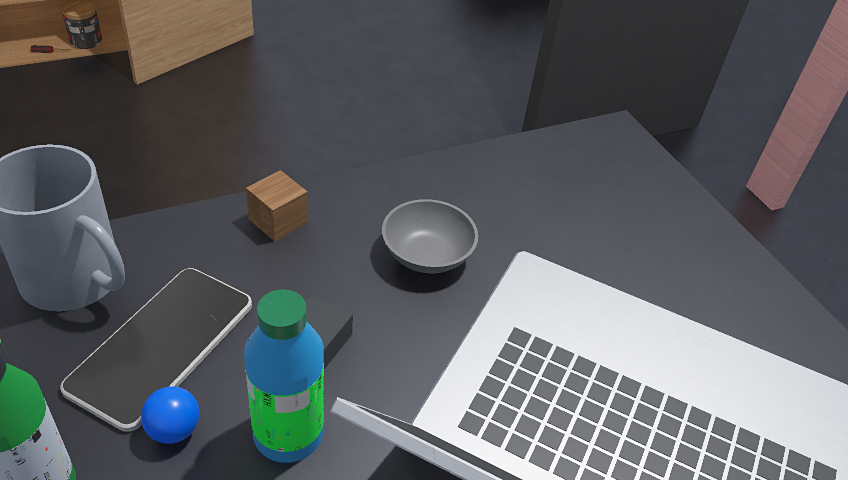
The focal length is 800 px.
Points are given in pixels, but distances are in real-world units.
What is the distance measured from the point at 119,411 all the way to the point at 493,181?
42.0 cm

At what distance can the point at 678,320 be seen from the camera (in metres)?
0.69

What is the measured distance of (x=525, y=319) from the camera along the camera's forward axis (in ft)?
2.22

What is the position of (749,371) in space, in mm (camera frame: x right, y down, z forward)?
(268, 108, 658)

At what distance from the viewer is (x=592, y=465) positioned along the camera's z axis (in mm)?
581

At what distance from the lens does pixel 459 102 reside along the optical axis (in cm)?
213.5

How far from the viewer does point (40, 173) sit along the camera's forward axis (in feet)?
2.13

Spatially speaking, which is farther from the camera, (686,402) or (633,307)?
(633,307)

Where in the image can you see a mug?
(59,235)

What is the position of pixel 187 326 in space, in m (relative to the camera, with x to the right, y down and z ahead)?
(-0.190, 0.070, 0.644)

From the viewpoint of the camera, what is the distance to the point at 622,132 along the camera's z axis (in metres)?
0.90

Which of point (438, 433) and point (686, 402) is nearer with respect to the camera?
point (438, 433)

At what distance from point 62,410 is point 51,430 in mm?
95

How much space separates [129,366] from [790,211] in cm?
173.5

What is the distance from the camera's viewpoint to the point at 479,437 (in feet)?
1.94

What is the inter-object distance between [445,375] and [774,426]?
25.8 cm

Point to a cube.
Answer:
[277, 205]

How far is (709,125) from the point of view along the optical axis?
2.16 meters

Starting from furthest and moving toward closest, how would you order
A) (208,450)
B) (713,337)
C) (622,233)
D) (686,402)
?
(622,233)
(713,337)
(686,402)
(208,450)
